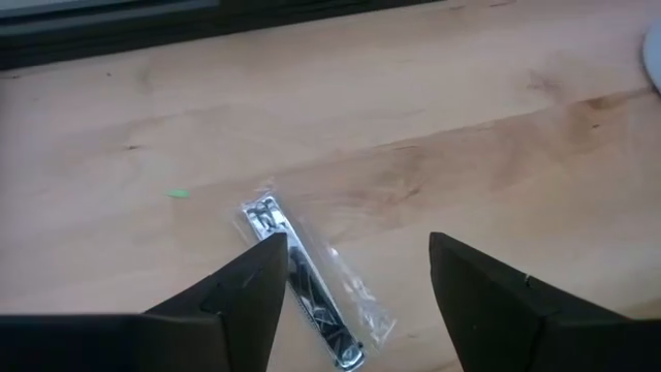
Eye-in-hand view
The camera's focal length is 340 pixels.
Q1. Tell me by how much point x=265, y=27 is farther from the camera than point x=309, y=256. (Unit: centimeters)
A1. From the viewpoint, point x=265, y=27 is farther than point x=309, y=256 by approximately 5.3cm.

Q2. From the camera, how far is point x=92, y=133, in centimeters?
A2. Point x=92, y=133 is at a depth of 16.3cm.

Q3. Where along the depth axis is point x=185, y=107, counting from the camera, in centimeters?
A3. The image puts point x=185, y=107 at a depth of 17.1cm.

